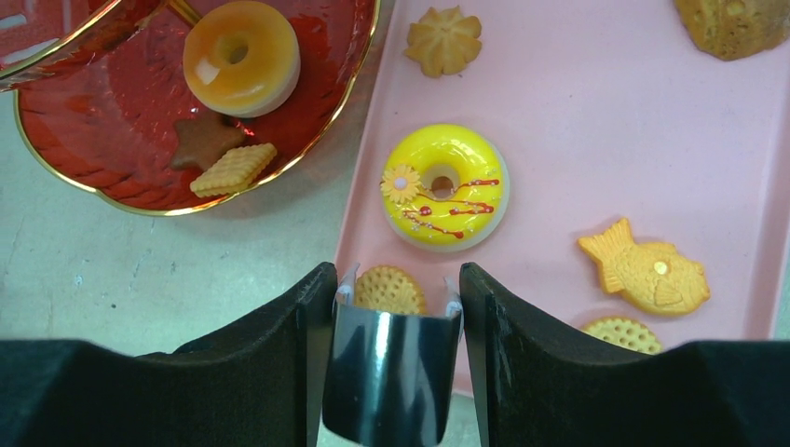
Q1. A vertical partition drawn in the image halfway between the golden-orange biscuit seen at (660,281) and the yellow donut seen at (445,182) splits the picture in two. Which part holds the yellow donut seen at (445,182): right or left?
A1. Left.

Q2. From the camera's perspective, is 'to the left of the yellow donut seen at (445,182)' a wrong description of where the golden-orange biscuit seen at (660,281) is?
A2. Yes.

